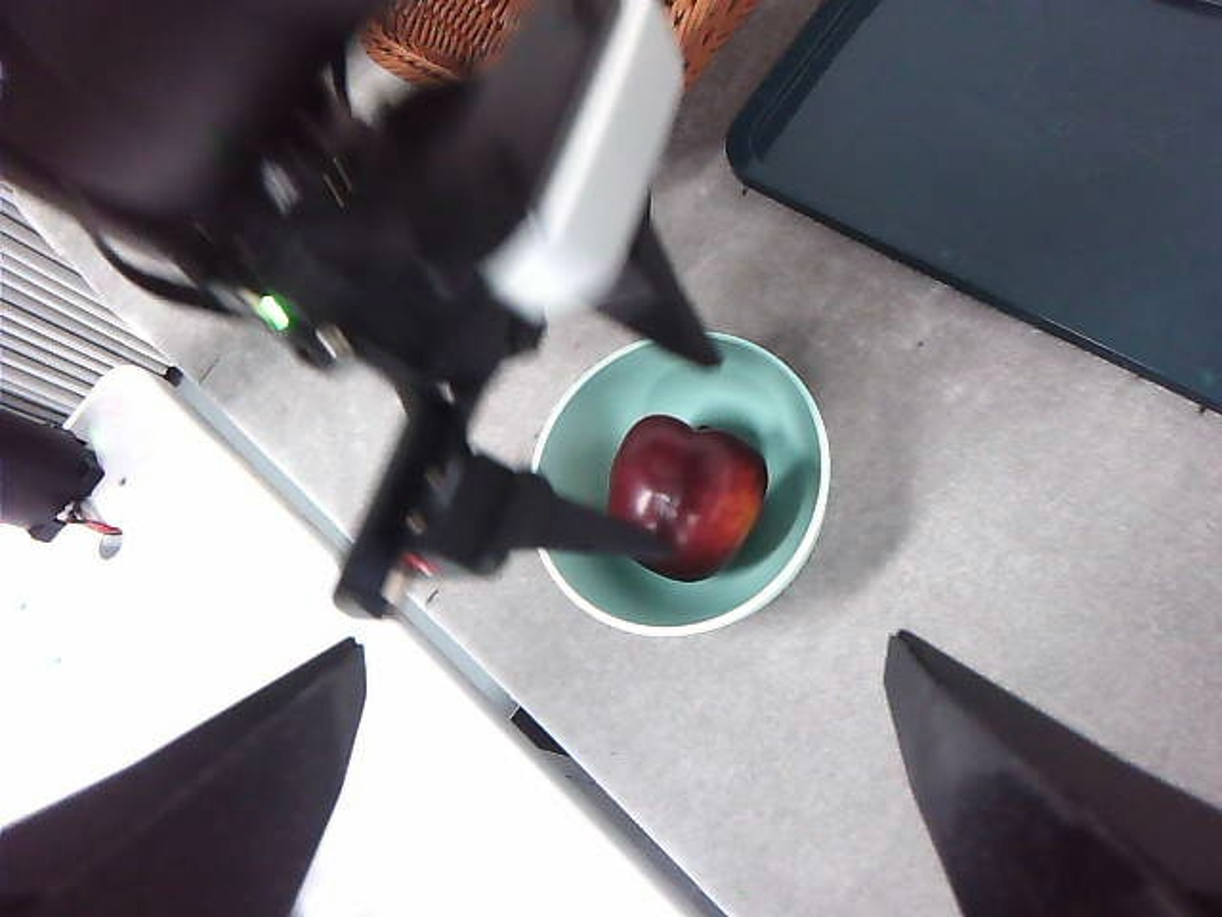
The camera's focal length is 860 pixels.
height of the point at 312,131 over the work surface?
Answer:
0.245 m
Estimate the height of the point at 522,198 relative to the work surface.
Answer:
0.228 m
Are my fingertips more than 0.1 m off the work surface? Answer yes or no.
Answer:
yes
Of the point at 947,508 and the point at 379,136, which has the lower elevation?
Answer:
the point at 947,508
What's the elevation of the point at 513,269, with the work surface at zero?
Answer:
0.217 m
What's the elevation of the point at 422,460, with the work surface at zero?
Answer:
0.164 m
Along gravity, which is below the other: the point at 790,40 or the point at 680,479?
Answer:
the point at 790,40
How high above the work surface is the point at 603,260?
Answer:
0.211 m
